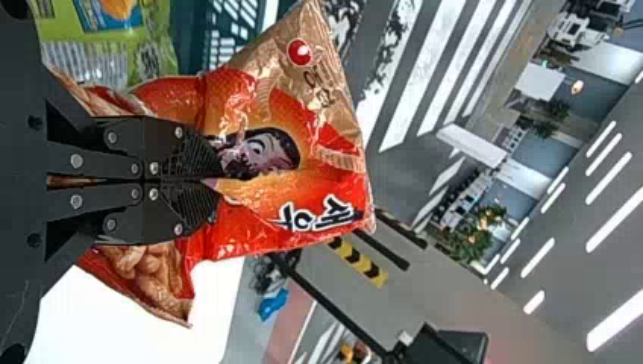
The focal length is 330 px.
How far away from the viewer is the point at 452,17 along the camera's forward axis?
2.89m

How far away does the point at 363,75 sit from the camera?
2238 millimetres

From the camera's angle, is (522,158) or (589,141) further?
(522,158)

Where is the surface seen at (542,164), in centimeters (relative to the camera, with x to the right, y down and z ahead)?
(846.7, -61.3, 1253.7)

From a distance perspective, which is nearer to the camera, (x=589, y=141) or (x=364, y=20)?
(x=364, y=20)

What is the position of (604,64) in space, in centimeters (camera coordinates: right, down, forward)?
(950.7, -391.2, 1096.9)

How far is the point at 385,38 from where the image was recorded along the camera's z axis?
2211mm

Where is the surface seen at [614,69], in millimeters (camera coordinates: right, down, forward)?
(9733, -3708, 10829)

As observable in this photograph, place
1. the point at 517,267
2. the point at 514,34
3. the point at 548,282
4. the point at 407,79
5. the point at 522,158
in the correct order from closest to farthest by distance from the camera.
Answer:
the point at 407,79
the point at 514,34
the point at 548,282
the point at 517,267
the point at 522,158

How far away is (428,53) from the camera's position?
114.09 inches

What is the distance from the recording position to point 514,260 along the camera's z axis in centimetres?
960.1

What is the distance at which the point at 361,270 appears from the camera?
259.7 centimetres

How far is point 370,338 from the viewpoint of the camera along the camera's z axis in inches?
67.61

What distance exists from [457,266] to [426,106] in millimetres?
1772

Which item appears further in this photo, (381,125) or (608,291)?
(608,291)

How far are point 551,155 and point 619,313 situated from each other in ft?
35.83

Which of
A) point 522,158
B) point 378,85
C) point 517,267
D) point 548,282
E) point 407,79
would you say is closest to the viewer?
point 378,85

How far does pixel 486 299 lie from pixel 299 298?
6.659 feet

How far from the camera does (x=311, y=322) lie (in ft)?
16.25

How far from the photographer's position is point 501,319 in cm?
251.8

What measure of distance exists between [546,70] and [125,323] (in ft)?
28.32

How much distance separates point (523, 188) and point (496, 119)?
7357mm

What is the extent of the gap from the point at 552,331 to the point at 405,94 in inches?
89.24
